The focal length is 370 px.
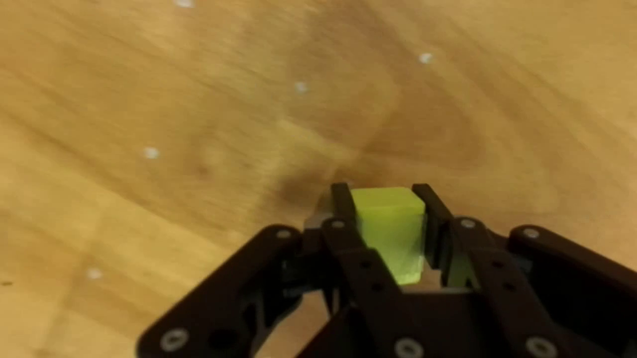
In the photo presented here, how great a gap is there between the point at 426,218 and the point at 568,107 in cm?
9.7

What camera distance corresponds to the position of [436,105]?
6.96 inches

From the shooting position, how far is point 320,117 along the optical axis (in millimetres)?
179

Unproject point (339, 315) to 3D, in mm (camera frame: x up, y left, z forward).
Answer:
(-33, -5, 88)

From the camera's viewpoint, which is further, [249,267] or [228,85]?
[228,85]

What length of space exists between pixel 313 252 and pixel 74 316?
16.7 cm

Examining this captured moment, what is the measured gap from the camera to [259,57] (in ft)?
0.567

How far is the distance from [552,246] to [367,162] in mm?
90

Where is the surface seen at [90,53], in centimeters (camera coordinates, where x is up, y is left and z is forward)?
(6.0, 10.8, 17.3)

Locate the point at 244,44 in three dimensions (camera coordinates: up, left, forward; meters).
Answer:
(0.064, 0.035, 0.172)

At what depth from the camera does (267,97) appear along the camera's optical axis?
0.579ft

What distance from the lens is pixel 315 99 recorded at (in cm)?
17.7

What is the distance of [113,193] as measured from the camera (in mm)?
187

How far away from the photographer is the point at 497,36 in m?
0.170

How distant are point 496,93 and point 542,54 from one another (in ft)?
0.087

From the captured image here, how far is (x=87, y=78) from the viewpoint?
175 mm

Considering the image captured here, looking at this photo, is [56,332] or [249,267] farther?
[56,332]

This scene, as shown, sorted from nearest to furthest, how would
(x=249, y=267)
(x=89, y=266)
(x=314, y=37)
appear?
1. (x=249, y=267)
2. (x=314, y=37)
3. (x=89, y=266)

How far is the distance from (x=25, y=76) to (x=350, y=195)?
16.5 cm

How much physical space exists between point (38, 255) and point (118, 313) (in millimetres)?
51

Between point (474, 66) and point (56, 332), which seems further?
point (56, 332)

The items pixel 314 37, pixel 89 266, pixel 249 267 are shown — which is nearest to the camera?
pixel 249 267

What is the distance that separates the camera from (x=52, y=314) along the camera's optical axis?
0.203 metres
